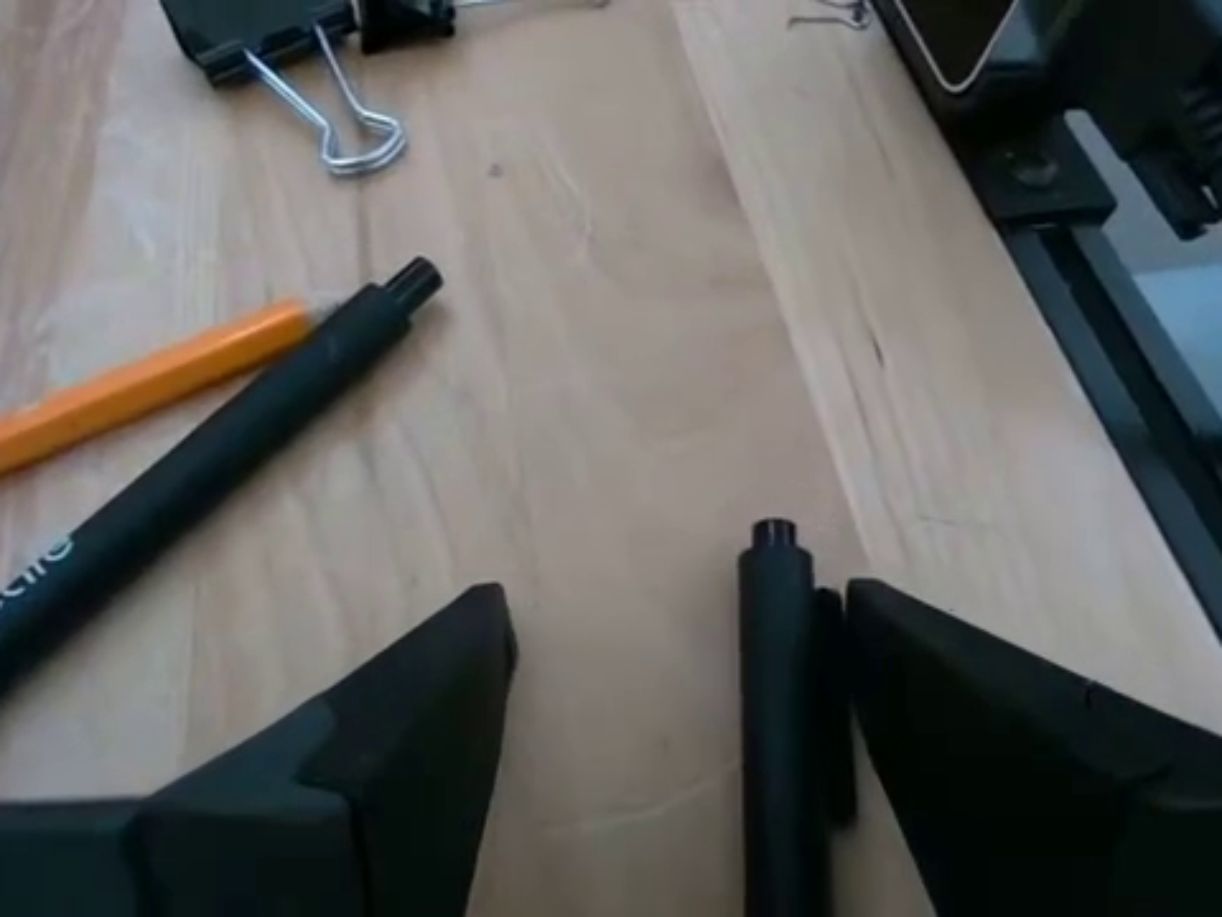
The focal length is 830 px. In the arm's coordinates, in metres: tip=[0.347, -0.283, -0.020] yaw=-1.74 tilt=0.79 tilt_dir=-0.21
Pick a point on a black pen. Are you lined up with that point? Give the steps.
Black pen: pixel (782, 739)
Spot straight below the gripper: (665, 610)
Gap right in the picture: about 0.009 m
Gap up in the picture: about -0.019 m
Picture right, in the arm's axes = (cos(yaw), sin(yaw)) = (cos(-1.74), sin(-1.74)) = (-0.168, -0.986)
Picture up, in the arm's axes = (-sin(yaw), cos(yaw)) = (0.986, -0.168)
Move = gap right * picture right + gap up * picture up = 0.009 * (-0.168, -0.986) + (-0.019) * (0.986, -0.168) = (-0.020, -0.006) m
New position = tip + move = (0.347, -0.283) + (-0.020, -0.006) = (0.327, -0.289) m
Distance to move = sqrt((-0.020)^2 + (-0.006)^2) = 0.021 m
Lined up (within 0.02 m)? 0.021 >= 0.02, so no
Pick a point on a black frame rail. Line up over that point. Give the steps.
Black frame rail: pixel (1144, 334)
Spot straight below the gripper: (665, 610)
Gap right in the picture: about 0.063 m
Gap up in the picture: about 0.033 m
Picture right, in the arm's axes = (cos(yaw), sin(yaw)) = (cos(-1.74), sin(-1.74)) = (-0.168, -0.986)
Picture up, in the arm's axes = (-sin(yaw), cos(yaw)) = (0.986, -0.168)
Move = gap right * picture right + gap up * picture up = 0.063 * (-0.168, -0.986) + 0.033 * (0.986, -0.168) = (0.022, -0.068) m
New position = tip + move = (0.347, -0.283) + (0.022, -0.068) = (0.369, -0.351) m
Distance to move = sqrt(0.022^2 + (-0.068)^2) = 0.071 m
Lined up before the move (within 0.02 m)? 0.071 >= 0.02, so no
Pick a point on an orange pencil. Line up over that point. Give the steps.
Orange pencil: pixel (26, 454)
Spot straight below the gripper: (665, 610)
Gap right in the picture: about -0.082 m
Gap up in the picture: about 0.015 m
Picture right, in the arm's axes = (cos(yaw), sin(yaw)) = (cos(-1.74), sin(-1.74)) = (-0.168, -0.986)
Picture up, in the arm's axes = (-sin(yaw), cos(yaw)) = (0.986, -0.168)
Move = gap right * picture right + gap up * picture up = -0.082 * (-0.168, -0.986) + 0.015 * (0.986, -0.168) = (0.029, 0.078) m
New position = tip + move = (0.347, -0.283) + (0.029, 0.078) = (0.376, -0.205) m
Distance to move = sqrt(0.029^2 + 0.078^2) = 0.083 m
Lined up before the move (within 0.02 m)? 0.083 >= 0.02, so no
